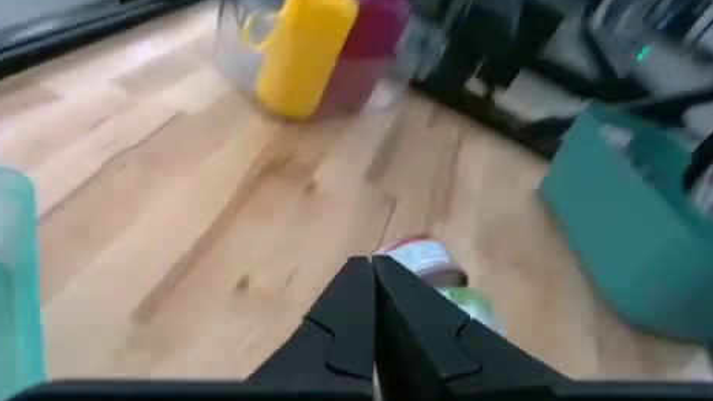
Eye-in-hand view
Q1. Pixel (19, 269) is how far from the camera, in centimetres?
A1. 28.7 centimetres

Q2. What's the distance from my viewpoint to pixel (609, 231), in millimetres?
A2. 532 millimetres

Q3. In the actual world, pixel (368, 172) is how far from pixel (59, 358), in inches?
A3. 13.3 inches

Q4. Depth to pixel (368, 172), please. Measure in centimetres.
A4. 52.8 centimetres

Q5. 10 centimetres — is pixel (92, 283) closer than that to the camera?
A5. No

